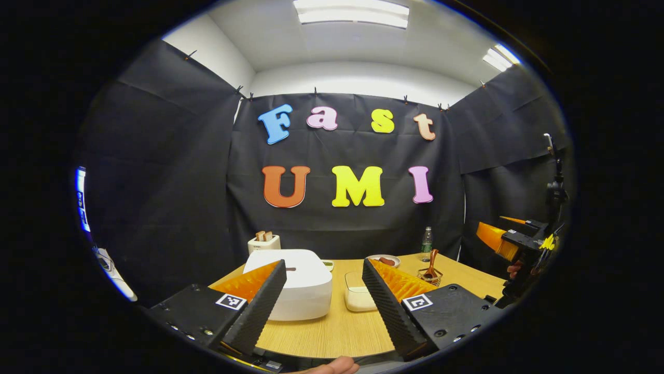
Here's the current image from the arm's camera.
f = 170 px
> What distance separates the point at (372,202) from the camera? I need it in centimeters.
101.9 cm
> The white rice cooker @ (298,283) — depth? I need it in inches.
12.0 in
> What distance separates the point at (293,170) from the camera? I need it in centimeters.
102.3 cm
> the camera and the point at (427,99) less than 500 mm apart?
No
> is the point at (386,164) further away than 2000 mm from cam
No
